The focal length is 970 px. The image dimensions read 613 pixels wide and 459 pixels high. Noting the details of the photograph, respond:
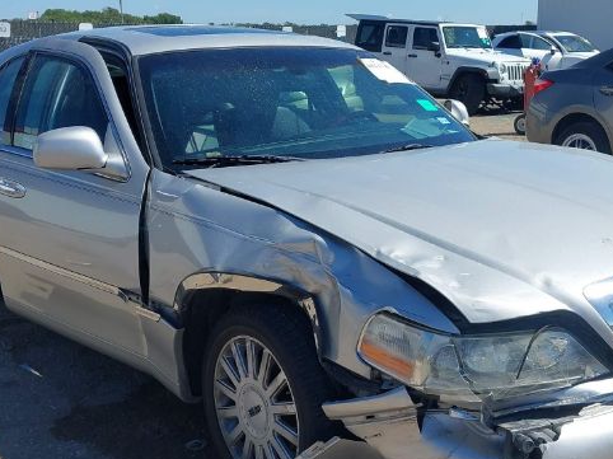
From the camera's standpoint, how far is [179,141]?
4020 millimetres

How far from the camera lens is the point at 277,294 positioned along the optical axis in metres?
3.28

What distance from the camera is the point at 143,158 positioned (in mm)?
3981

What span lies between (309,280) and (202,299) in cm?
67

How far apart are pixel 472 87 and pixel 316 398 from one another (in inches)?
634

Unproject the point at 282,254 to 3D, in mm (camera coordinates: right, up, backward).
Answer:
(-77, -85, -3229)

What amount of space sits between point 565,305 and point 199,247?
138 cm

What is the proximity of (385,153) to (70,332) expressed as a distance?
1669 mm

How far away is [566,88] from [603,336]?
7115mm

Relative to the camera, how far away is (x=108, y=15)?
3582 centimetres

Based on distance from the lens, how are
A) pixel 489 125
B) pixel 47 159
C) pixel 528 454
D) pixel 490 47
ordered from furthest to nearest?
pixel 490 47, pixel 489 125, pixel 47 159, pixel 528 454

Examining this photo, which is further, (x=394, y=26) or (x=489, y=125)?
(x=394, y=26)

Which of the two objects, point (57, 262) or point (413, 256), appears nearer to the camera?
point (413, 256)

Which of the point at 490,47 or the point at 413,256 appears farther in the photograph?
the point at 490,47

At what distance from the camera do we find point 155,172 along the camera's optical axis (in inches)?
154

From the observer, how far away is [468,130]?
15.9 feet

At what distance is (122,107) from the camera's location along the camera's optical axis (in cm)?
422

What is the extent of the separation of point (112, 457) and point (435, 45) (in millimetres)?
16107

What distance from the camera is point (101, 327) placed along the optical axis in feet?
13.9

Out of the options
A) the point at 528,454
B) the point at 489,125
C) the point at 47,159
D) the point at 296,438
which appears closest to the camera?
the point at 528,454

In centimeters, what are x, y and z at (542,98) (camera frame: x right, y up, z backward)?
(239, 133, -972)

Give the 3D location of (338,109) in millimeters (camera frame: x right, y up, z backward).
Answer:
(151, 554, -4489)

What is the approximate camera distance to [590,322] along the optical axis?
9.32ft
